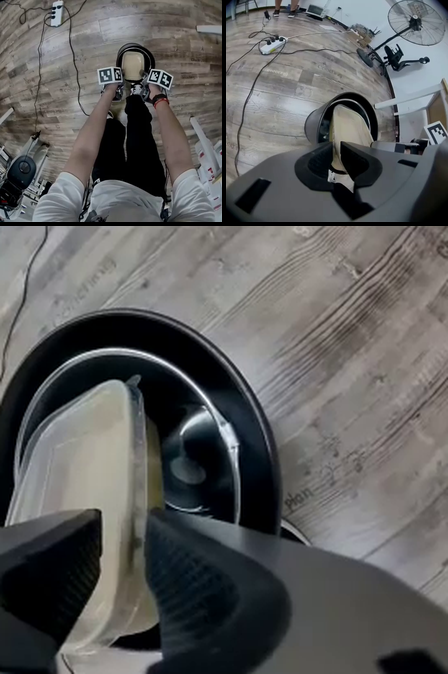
**Question:** i need the depth for the bin at x=257, y=417
Use inches. Answer in JSON.
**Answer:** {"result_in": 5.1}

**Question:** i need the depth for pixel x=342, y=301
Use inches. Answer in JSON.
**Answer:** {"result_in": 13.7}

**Question:** i need the depth for pixel x=98, y=288
Use inches. Answer in JSON.
**Answer:** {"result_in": 16.2}

**Question:** i need the depth for pixel x=287, y=437
Use inches. Answer in JSON.
**Answer:** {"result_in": 14.9}

**Question:** i need the depth for pixel x=246, y=434
Use inches. Answer in JSON.
**Answer:** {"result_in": 5.5}

**Question:** i need the depth for pixel x=198, y=496
Use inches. Answer in JSON.
**Answer:** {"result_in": 14.9}

**Question:** Judging from the image, how far is the bin at x=257, y=417 from pixel x=198, y=496 in inches? Answer in JSON.
**Answer:** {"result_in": 10.5}

**Question:** Any idea how far pixel x=213, y=287 is from pixel x=94, y=228 in inches? Answer in JSON.
**Answer:** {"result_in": 15.3}

